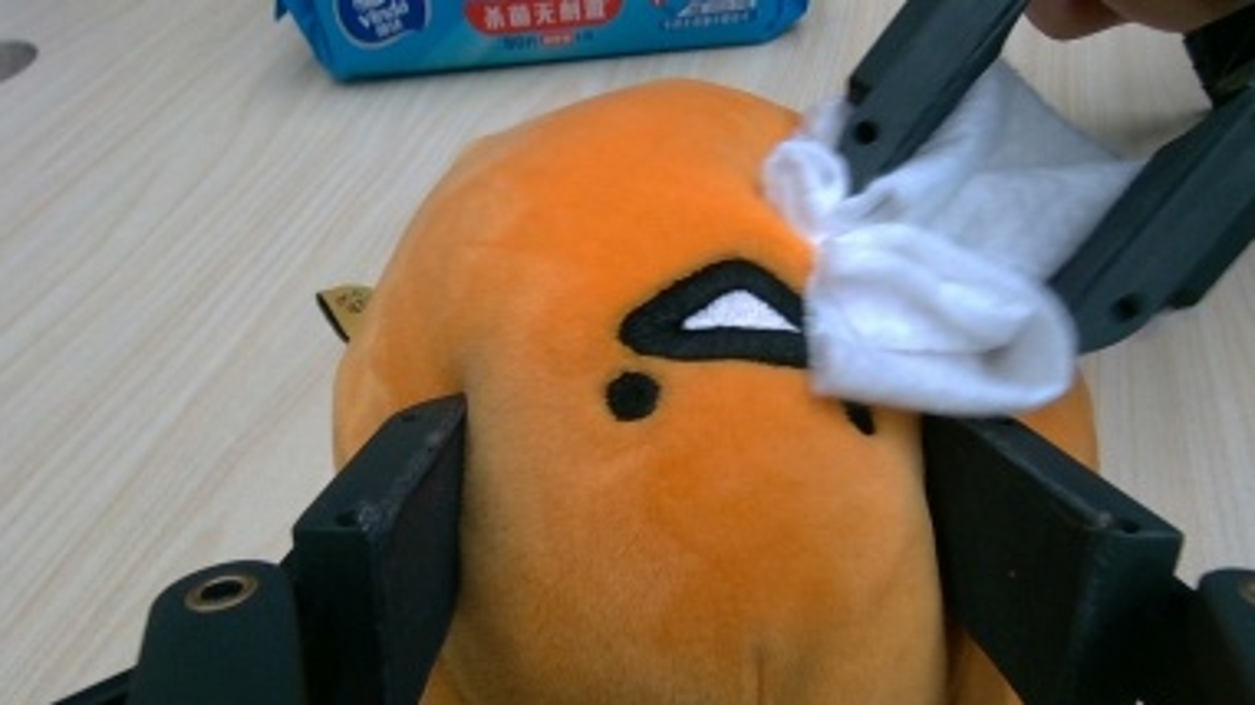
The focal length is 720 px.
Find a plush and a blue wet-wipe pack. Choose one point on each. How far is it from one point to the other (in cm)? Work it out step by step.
Plush: at (706, 640), depth ≈ 7.1 cm
Blue wet-wipe pack: at (373, 37), depth ≈ 27.9 cm
Difference in the image plane ≈ 19.8 cm
Depth difference = 27.9 - 7.1 = 20.8 cm
Straight-line distance = sqrt(difference in the image plane^2 + depth difference^2) = sqrt(19.8^2 + 20.8^2) = 28.7 cm
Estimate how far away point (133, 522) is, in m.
0.177
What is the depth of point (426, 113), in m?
0.282
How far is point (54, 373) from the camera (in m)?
0.209
